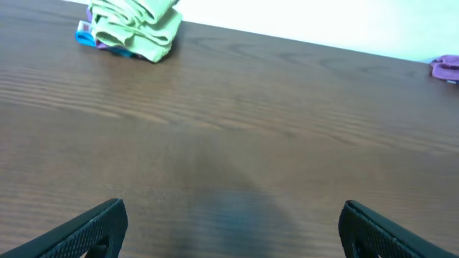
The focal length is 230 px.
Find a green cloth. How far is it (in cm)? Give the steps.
Position in the image: (136, 24)
Opposite edges: (94, 30), (177, 30)
Size in the image = 177 - 94 = 83 px
Actual size ≈ 12.8 cm
Depth = focal length * actual size / size in the image = 230 * 12.8 / 83 = 35.5 cm
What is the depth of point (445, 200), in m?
0.302
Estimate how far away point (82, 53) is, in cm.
38.6
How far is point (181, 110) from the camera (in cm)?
33.2
